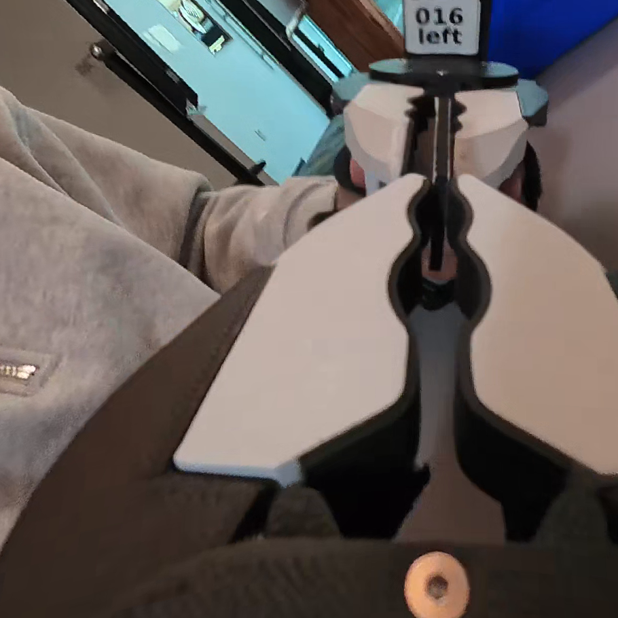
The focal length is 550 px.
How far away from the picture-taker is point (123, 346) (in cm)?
30.3

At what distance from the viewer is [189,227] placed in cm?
46.2

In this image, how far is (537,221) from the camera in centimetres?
10.1

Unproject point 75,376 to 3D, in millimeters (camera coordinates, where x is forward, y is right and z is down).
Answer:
(287, -98, 25)

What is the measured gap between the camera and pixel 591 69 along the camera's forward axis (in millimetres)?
356

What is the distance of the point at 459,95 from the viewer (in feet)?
0.67

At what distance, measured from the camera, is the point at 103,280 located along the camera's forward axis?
1.024 ft

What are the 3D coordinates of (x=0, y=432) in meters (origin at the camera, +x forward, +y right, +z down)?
(0.269, -0.117, 0.044)

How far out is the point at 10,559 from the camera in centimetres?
7.0

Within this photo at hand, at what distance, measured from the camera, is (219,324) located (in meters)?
0.09

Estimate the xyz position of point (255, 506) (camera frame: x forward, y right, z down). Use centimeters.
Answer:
(6.9, -0.5, 2.1)

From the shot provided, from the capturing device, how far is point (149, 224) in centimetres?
43.7
